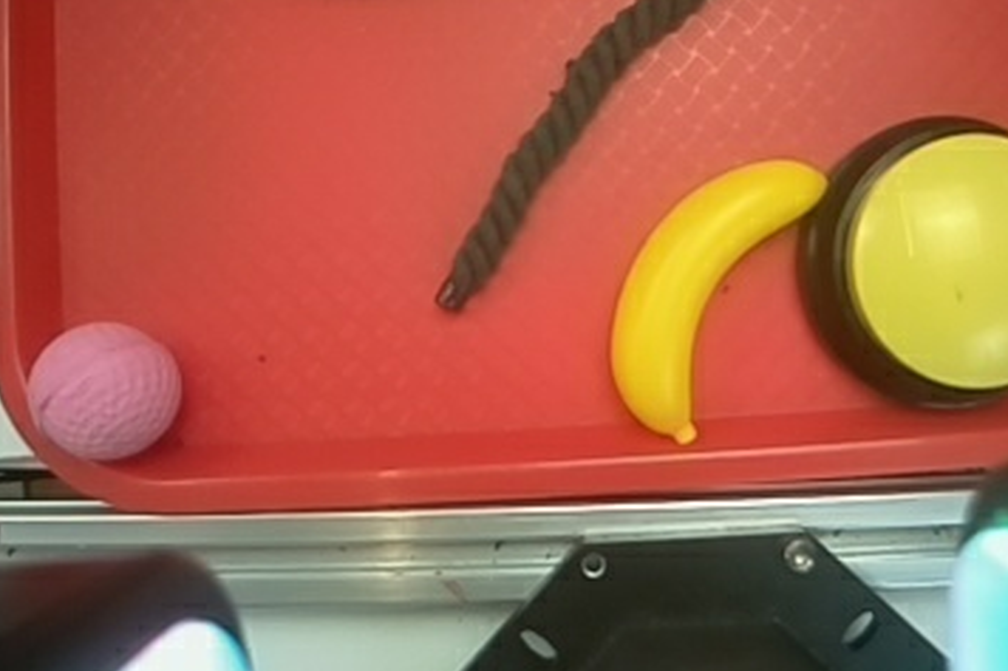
How far apart are the red tray near 179,120 and the small yellow toy banana near 695,295 in real space, point to point in centimeters? Just the number.
16.7
The pink ball near 103,389: how wide in centimeters? Just the number.
4.0
What's the length of the vector from the pink ball near 103,389 to the yellow button near 966,259 in centimeters? Just the number.
23.9
